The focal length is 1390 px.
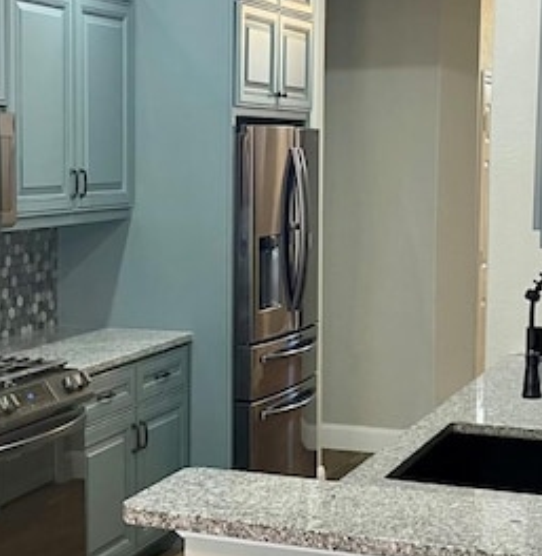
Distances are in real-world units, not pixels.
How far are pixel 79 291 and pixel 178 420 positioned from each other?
0.71 metres

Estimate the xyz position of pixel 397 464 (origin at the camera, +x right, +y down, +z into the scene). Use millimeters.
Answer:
(270, 402, 3028)

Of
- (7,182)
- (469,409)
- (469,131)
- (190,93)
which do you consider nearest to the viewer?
(469,409)

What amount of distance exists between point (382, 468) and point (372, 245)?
184 inches

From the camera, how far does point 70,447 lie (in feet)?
14.6

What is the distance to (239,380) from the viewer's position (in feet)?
18.7

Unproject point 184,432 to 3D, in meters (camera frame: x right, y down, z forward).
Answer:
(-0.35, 0.63, 5.64)

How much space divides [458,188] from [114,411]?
3.07 metres

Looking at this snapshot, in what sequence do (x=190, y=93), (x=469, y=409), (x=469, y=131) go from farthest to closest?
1. (x=469, y=131)
2. (x=190, y=93)
3. (x=469, y=409)

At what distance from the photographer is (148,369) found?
5.28 metres

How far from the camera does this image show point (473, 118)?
24.4 ft

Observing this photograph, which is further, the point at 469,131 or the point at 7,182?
the point at 469,131

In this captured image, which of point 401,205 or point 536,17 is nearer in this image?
point 536,17

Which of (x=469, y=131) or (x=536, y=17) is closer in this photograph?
(x=536, y=17)

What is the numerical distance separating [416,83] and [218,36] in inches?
82.0

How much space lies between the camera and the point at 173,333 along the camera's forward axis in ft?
18.5

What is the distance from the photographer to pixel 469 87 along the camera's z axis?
742 cm

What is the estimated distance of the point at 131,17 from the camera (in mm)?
5688

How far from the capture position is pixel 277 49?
6027mm

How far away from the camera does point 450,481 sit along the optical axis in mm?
3507

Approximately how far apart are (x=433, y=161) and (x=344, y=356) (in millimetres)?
1150

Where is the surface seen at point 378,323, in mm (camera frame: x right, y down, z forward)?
(572, 247, 7604)

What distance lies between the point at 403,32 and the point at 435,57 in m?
0.21
